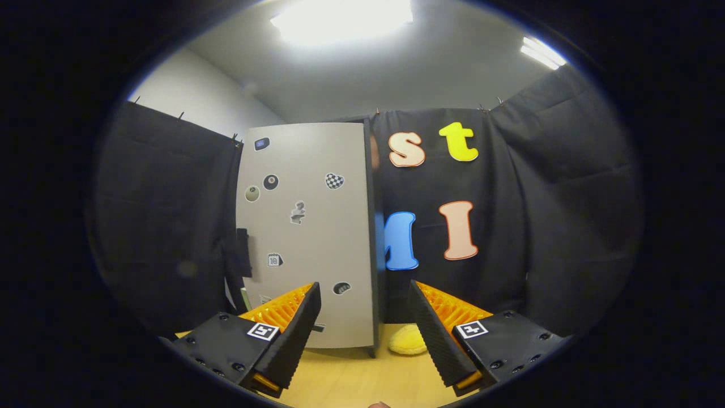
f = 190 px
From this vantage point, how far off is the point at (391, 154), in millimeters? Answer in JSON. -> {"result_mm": 791}
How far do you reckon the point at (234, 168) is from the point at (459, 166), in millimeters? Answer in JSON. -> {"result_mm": 1313}
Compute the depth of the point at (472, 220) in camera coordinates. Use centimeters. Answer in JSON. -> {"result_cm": 69.1}
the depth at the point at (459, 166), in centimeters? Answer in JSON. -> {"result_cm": 71.9}
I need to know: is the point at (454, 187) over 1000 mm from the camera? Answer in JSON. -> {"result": false}
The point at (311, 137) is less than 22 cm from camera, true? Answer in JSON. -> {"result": false}
